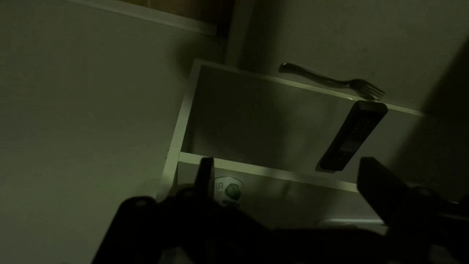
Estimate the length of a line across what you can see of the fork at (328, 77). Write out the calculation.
Real size ≈ 18.9 cm
Opposite edges: (282, 63), (384, 95)
Apparent size = √((384 − 282)² + (95 − 63)²) = 107 px
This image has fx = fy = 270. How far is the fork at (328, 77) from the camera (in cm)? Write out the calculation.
Depth = focal length × real size / apparent size = 270 × 18.9 / 107 = 47.7 cm
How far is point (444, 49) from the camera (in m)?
0.398
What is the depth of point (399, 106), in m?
0.486
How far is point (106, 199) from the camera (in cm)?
63.8
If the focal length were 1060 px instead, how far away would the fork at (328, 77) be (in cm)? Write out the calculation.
Depth = focal length × real size / apparent size = 1060 × 18.9 / 107 = 187.2 cm
